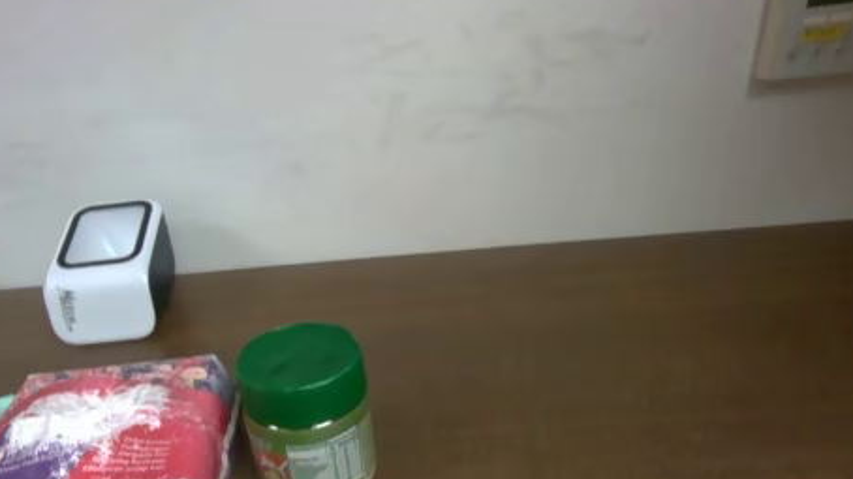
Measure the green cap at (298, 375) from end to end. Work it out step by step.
Physical size: about 6.1 cm
Endpoints: (241, 388), (363, 362)
Size in pixels = sqrt((363 - 241)^2 + (388 - 362)^2) = 125 px
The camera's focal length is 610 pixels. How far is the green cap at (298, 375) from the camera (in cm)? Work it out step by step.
Distance from the camera = focal length * physical size / size in pixels = 610 * 6.1 / 125 = 29.8 cm
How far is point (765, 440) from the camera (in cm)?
34.8
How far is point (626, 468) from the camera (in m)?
0.339
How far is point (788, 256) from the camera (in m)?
0.547
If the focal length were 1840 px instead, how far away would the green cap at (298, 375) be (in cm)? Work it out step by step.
Distance from the camera = focal length * physical size / size in pixels = 1840 * 6.1 / 125 = 89.8 cm
